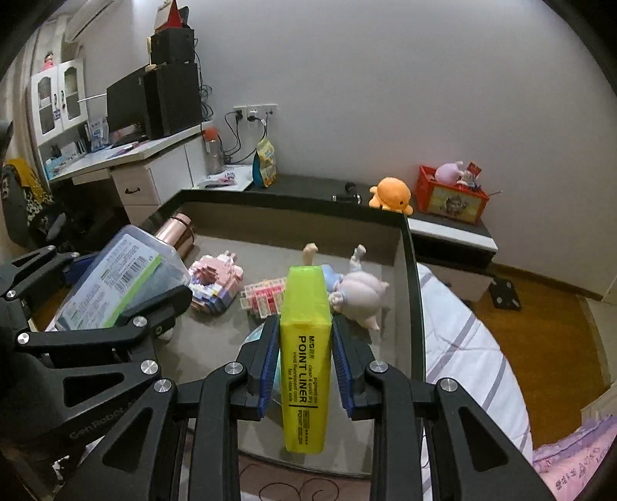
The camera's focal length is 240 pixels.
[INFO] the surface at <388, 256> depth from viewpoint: 25 cm
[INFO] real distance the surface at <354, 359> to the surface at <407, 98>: 116 cm
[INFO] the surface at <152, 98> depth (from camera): 71 cm
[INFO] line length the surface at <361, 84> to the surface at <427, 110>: 32 cm
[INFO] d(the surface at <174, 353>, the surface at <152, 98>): 114 cm
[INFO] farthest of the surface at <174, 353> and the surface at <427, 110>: the surface at <427, 110>
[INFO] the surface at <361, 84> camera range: 82 cm
